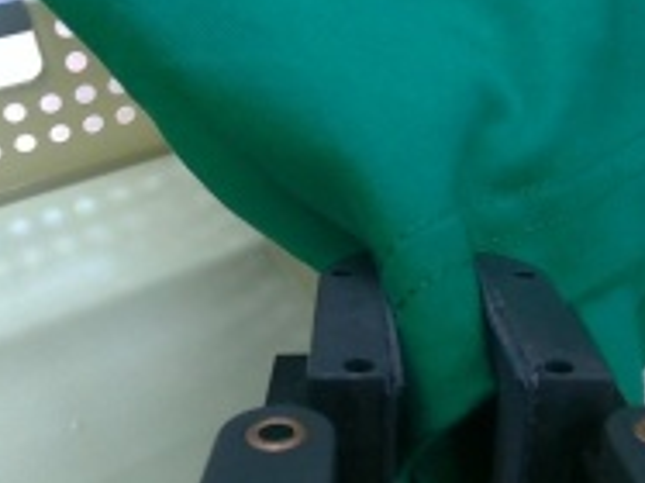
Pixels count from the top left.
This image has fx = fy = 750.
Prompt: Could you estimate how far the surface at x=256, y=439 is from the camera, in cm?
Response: 7.1 cm

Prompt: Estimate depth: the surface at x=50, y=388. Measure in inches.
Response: 10.6 in

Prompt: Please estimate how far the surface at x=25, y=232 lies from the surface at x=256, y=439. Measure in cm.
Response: 28.3 cm

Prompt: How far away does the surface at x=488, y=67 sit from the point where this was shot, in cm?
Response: 13.3 cm

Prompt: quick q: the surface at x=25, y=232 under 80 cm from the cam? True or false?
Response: true

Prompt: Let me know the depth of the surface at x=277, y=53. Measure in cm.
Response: 11.8 cm

